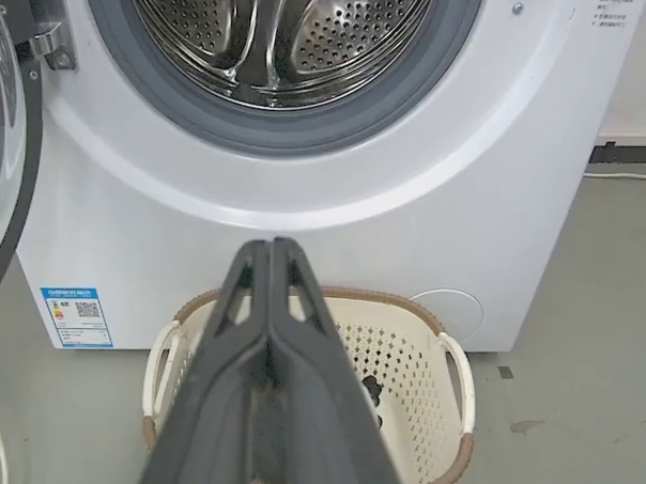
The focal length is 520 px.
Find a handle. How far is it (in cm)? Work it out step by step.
Pixel: (446, 340)
Opposite edges: (450, 336), (473, 425)
Size in pixels = sqrt((473 - 450)^2 + (425 - 336)^2) = 92 px
Real size: about 8.9 cm
Distance from the camera = focal length * real size / size in pixels = 520 * 8.9 / 92 = 50.3 cm
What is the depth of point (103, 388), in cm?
66.9
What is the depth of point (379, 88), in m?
0.490
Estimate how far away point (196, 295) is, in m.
0.618
